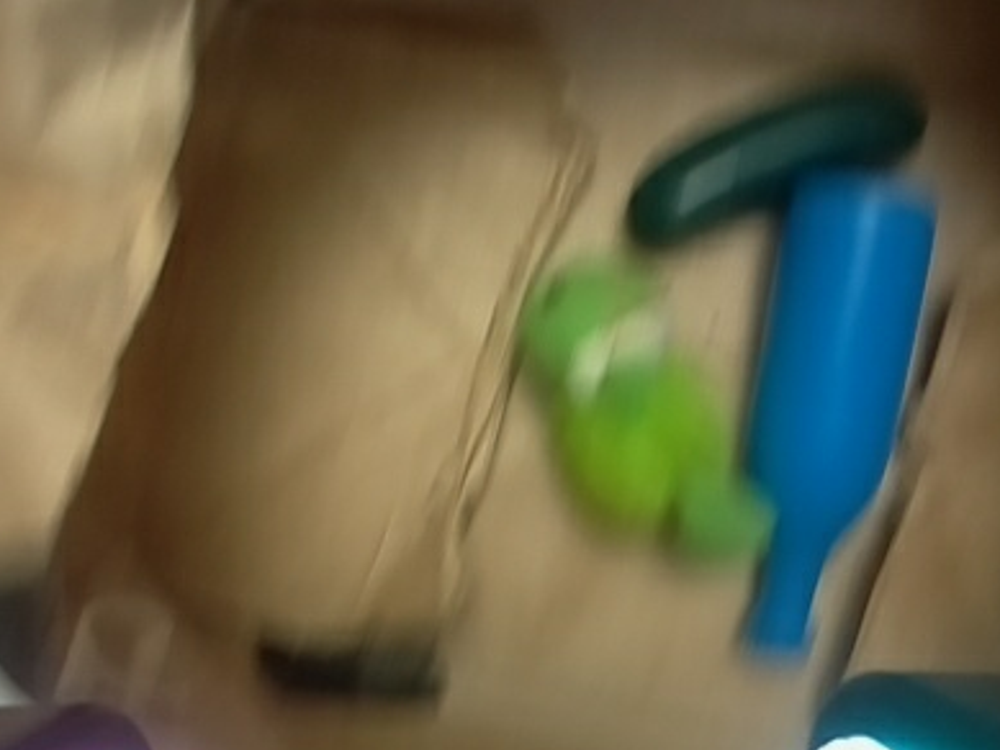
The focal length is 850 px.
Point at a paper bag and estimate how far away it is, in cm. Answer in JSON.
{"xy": [317, 350], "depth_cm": 21.5}
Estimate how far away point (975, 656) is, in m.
0.208
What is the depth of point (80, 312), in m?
0.116
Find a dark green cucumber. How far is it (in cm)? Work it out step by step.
Pixel: (767, 157)
Edge pixels: (625, 217), (910, 100)
Size in pixels = √((910 - 625)² + (217 - 100)²) = 308 px
True size ≈ 7.0 cm
Distance = focal length × true size / size in pixels = 850 × 7.0 / 308 = 19.3 cm
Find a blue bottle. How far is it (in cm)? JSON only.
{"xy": [831, 386], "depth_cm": 18.4}
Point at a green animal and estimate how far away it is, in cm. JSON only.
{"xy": [638, 414], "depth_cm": 18.1}
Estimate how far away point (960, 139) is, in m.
0.201
